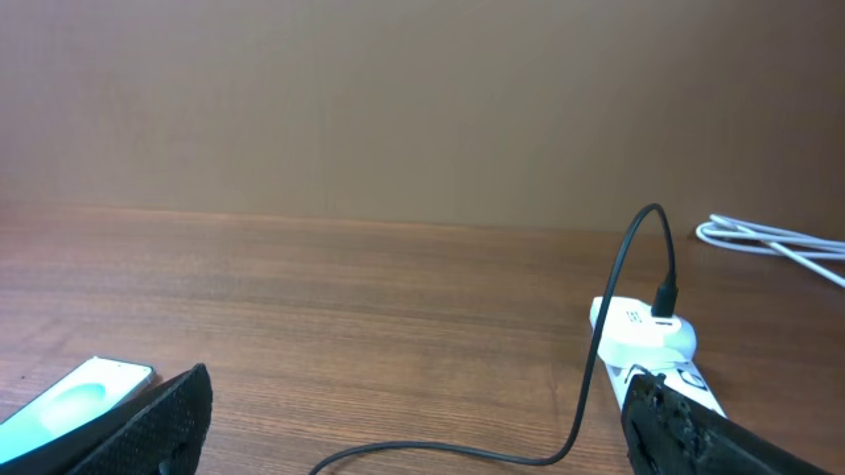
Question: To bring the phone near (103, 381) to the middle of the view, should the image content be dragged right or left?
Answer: right

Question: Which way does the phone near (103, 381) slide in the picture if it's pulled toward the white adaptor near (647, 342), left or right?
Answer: right

